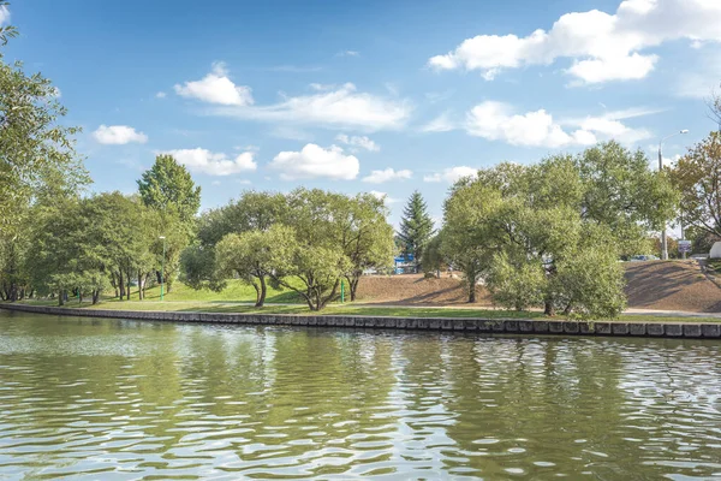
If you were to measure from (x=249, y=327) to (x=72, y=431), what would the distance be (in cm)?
3328

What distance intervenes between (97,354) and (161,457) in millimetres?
19816

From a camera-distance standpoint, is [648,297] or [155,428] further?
[648,297]

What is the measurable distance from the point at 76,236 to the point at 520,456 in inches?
2776

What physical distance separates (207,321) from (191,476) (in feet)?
145

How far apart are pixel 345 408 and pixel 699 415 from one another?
29.6ft

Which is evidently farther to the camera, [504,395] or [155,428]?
[504,395]

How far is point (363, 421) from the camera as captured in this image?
14008mm

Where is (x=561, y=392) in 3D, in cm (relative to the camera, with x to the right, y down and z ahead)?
(619, 467, 1777)

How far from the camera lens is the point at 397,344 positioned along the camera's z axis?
3247 cm

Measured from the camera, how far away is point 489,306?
5209 cm

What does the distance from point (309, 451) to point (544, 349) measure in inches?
816

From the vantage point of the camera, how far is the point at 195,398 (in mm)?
17062

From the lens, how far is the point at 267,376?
21156 millimetres

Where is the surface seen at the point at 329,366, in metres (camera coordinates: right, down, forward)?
(-1.27, 5.19, 23.91)

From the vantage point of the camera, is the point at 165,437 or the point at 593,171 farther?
the point at 593,171

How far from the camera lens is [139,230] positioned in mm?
75438

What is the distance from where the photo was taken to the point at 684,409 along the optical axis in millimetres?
15305

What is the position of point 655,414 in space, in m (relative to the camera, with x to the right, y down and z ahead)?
(7.54, 4.44, 14.77)

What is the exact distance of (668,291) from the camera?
49.5m

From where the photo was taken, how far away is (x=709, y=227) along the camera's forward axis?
2287 inches

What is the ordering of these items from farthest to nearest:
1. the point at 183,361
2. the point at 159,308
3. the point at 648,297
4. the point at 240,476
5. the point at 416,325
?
the point at 159,308 → the point at 648,297 → the point at 416,325 → the point at 183,361 → the point at 240,476

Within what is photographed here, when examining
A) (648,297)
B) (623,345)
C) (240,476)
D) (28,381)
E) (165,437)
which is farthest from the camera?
(648,297)
